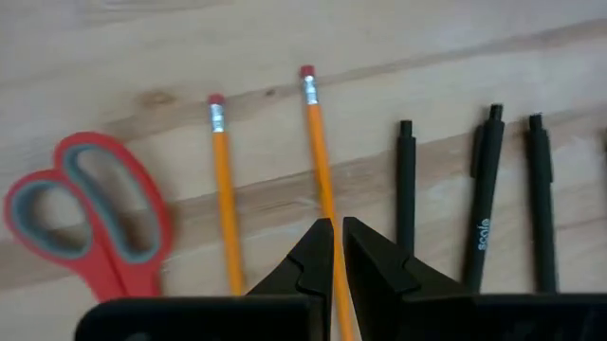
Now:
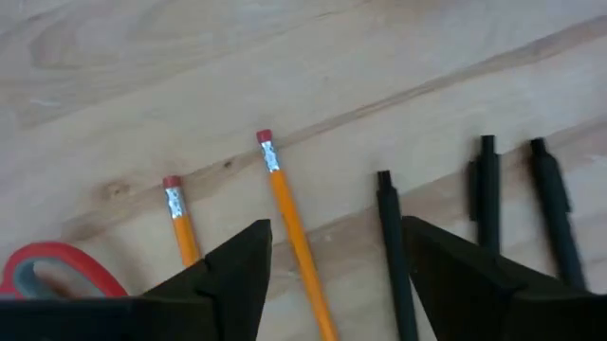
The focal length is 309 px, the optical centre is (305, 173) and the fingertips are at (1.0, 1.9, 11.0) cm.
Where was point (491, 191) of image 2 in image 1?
[491, 155]
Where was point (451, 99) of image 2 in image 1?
[472, 69]
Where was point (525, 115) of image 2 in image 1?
[531, 94]
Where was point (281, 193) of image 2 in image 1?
[314, 127]
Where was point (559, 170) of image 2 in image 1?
[549, 146]
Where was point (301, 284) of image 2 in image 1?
[318, 213]
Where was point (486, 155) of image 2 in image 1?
[492, 122]
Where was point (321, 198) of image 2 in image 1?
[348, 137]
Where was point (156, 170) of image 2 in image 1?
[200, 88]
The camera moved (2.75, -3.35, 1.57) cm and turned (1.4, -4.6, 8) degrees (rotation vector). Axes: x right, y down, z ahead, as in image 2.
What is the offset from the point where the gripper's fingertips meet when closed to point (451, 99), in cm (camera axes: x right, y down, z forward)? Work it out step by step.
Same point in image 1: (472, 69)
Lens distortion: small
With the camera's turn undone = (472, 69) rotated by (-1.4, 4.6, -8) degrees = (487, 48)
Disparity in y = 48 − 99 = -51 px
Pixels from centre = 48 − 173 = -125 px
Depth = (focal length × move down − pixels from centre × move ahead) ÷ disparity = (309 × (-3.35) − (-125) × 1.57) ÷ (-51) = (-1035.15 − (-196.25)) ÷ (-51) = -838.9 ÷ (-51) = 16.4 cm
Right of the camera = (x − centre x) × depth ÷ focal length = (451 − 305) × 16.4 ÷ 309 = 7.7 cm
Down from the camera = (y − centre y) × depth ÷ focal length = (99 − 173) × 16.4 ÷ 309 = -3.9 cm
From the fingertips = (right, down, depth) − fingertips = (7.7, -3.9, 16.4) − (1.0, 1.9, 11.0) = (6.7, -5.8, 5.4) cm
Between the fingers? no
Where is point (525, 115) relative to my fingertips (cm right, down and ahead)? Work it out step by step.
Same point in image 1: (531, 94)
Lens distortion: small
With the camera's turn undone = (531, 94) rotated by (-1.4, 4.6, -8) degrees = (556, 63)
Disparity in y = 63 − 115 = -52 px
Pixels from centre = 63 − 173 = -110 px
Depth = (focal length × move down − pixels from centre × move ahead) ÷ disparity = (309 × (-3.35) − (-110) × 1.57) ÷ (-52) = (-1035.15 − (-172.7)) ÷ (-52) = -862.45 ÷ (-52) = 16.6 cm
Right of the camera ≈ 12.0 cm
Down from the camera ≈ -3.2 cm
From the fingertips = (right, down, depth) − fingertips = (12.0, -3.2, 16.6) − (1.0, 1.9, 11.0) = (11.0, -5.1, 5.6) cm
Between the fingers? no
